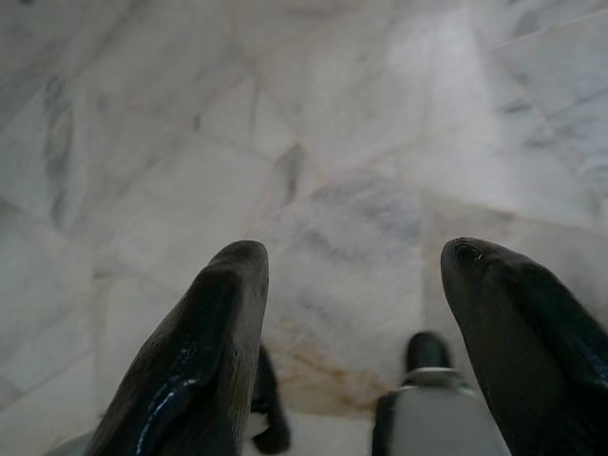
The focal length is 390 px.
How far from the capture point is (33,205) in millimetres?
896

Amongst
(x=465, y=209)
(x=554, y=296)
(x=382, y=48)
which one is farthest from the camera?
(x=382, y=48)

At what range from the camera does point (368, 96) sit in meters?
0.757

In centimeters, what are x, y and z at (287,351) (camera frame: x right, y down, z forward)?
(-2.8, 22.0, 68.0)

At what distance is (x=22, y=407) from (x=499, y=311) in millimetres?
1082

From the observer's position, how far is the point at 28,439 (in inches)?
33.04

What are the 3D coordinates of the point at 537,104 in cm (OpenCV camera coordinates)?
(40.1, -20.9, 65.8)

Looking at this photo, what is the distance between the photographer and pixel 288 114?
0.796m

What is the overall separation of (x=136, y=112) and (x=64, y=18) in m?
0.346

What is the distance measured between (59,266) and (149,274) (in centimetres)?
22.7

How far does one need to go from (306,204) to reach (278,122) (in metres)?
0.197

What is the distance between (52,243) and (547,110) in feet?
3.389

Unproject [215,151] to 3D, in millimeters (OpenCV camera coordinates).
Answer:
(-188, -160, 822)

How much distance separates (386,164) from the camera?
0.701 metres

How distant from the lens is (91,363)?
2.697 feet

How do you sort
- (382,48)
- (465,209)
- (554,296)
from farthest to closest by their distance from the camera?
(382,48), (465,209), (554,296)

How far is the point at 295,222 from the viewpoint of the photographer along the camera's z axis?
0.725m

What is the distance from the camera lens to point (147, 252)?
822mm

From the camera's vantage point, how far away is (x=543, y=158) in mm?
638

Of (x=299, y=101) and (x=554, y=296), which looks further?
(x=299, y=101)

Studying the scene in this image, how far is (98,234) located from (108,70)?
15.17 inches

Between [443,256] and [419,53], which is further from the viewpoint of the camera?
[419,53]

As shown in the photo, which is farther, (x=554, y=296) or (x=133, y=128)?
(x=133, y=128)
